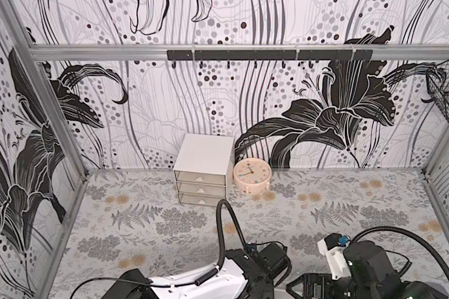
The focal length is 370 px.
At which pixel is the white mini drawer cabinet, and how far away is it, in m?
(204, 163), 1.072 m
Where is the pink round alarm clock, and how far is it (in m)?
(251, 175), 1.188 m
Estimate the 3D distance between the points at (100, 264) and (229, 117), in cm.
56.9
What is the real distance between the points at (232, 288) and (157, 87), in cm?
67.8
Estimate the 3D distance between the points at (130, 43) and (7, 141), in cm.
38.5
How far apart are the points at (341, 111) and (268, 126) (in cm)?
22.6
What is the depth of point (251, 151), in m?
1.223
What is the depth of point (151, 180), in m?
1.210
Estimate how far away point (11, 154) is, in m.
0.891
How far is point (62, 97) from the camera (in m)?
1.061
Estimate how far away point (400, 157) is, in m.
1.236
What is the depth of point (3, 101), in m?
0.861
